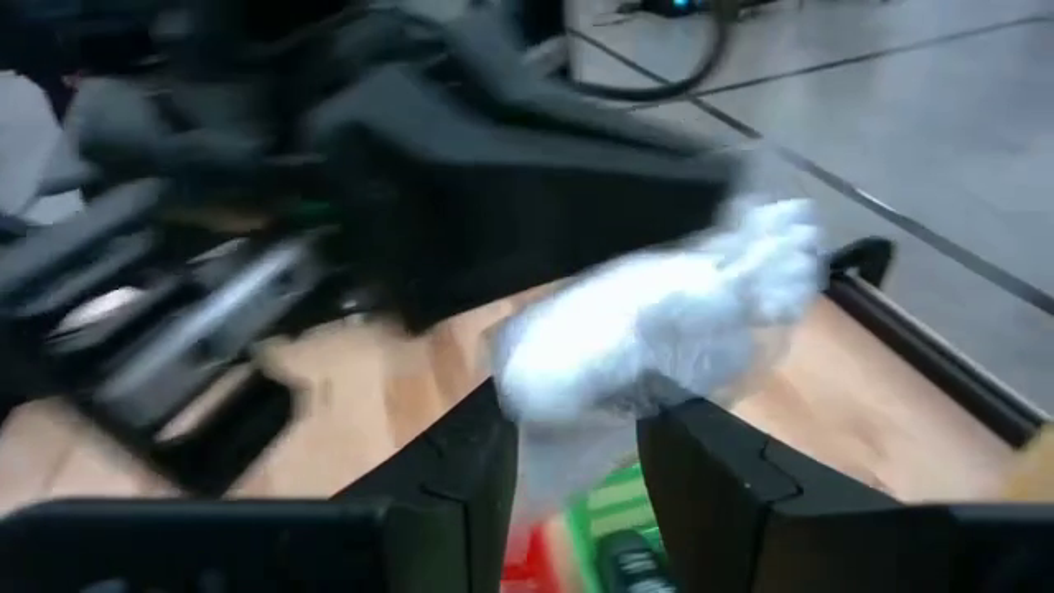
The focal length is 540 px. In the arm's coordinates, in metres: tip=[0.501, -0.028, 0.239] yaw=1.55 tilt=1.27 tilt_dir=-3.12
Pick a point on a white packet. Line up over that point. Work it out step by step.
White packet: pixel (682, 312)
Where the gripper would land: (578, 390)
Error right in the image ≈ 0.020 m
Error up in the image ≈ 0.001 m
Image right, in the arm's axes = (cos(yaw), sin(yaw)) = (cos(1.55), sin(1.55)) = (0.021, 1.000)
Image up, in the arm's axes = (-sin(yaw), cos(yaw)) = (-1.000, 0.021)
Move = error right * image right + error up * image up = 0.020 * (0.021, 1.000) + 0.001 * (-1.000, 0.021) = (-0.001, 0.020) m
New position = tip + move = (0.501, -0.028) + (-0.001, 0.020) = (0.500, -0.008) m
Length of the move = sqrt((-0.001)^2 + 0.020^2) = 0.02002 m
Already lined up (within 0.02 m)? 0.02002 >= 0.02, so no
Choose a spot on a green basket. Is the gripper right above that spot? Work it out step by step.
Green basket: pixel (613, 509)
Where the gripper would land: (578, 390)
Error right in the image ≈ 0.017 m
Error up in the image ≈ 0.102 m, after correcting for the viewing angle (in raw pixels, the point is below the landing spot)
Image right, in the arm's axes = (cos(yaw), sin(yaw)) = (cos(1.55), sin(1.55)) = (0.021, 1.000)
Image up, in the arm's axes = (-sin(yaw), cos(yaw)) = (-1.000, 0.021)
Move = error right * image right + error up * image up = 0.017 * (0.021, 1.000) + 0.102 * (-1.000, 0.021) = (-0.102, 0.019) m
New position = tip + move = (0.501, -0.028) + (-0.102, 0.019) = (0.399, -0.009) m
Length of the move = sqrt((-0.102)^2 + 0.019^2) = 0.104 m
Lined up (within 0.02 m)? 0.104 >= 0.02, so no
